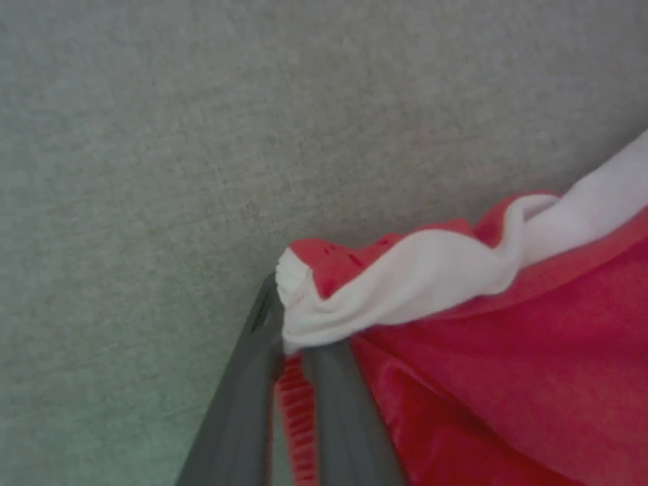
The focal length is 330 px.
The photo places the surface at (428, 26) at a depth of five inches.
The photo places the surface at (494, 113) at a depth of five inches.
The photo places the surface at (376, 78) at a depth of four inches.
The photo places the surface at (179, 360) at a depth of four inches.
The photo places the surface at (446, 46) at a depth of five inches.
